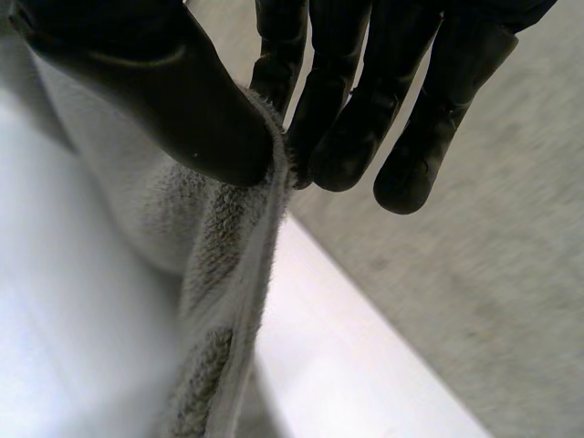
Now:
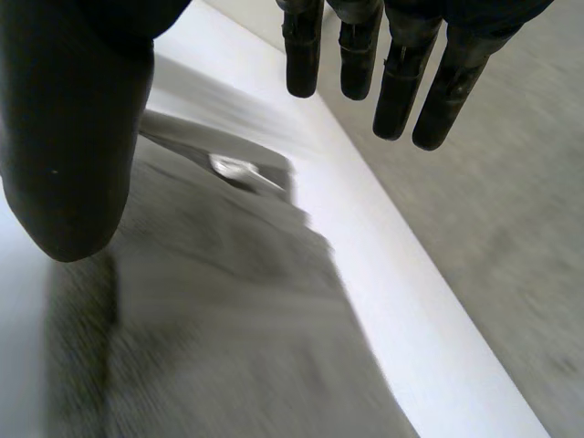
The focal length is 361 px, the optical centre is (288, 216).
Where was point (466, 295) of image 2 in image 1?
[315, 232]
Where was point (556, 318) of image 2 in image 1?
[369, 233]
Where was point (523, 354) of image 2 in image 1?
[356, 263]
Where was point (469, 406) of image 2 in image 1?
[300, 302]
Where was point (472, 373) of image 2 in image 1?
[310, 283]
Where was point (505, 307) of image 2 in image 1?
[339, 233]
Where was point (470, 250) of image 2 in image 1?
[311, 198]
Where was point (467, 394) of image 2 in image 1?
[301, 295]
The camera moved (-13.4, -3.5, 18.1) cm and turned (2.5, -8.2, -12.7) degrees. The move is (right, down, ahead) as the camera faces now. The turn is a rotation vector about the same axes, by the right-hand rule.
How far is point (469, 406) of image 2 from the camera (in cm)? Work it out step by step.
In image 1: (300, 302)
Lens distortion: small
Without the rotation = (300, 302) rotated by (-2.5, 8.2, 12.7) degrees = (331, 326)
Shift in x = 331 − 469 = -138 px
Pixels from centre = 331 − 288 = 43 px
Depth = (focal length × move right − pixels from centre × move ahead) / shift = (361 × (-13.4) − 43 × 18.1) / (-138) = (-4837.4 − 778.3) / (-138) = -5615.7 / (-138) = 40.7 cm
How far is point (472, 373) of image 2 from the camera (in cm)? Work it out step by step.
In image 1: (310, 283)
Lens distortion: small
Without the rotation = (310, 283) rotated by (-2.5, 8.2, 12.7) degrees = (345, 310)
Shift in x = 345 − 472 = -127 px
Pixels from centre = 345 − 288 = 57 px
Depth = (focal length × move right − pixels from centre × move ahead) / shift = (361 × (-13.4) − 57 × 18.1) / (-127) = (-4837.4 − 1031.7) / (-127) = -5869.1 / (-127) = 46.2 cm
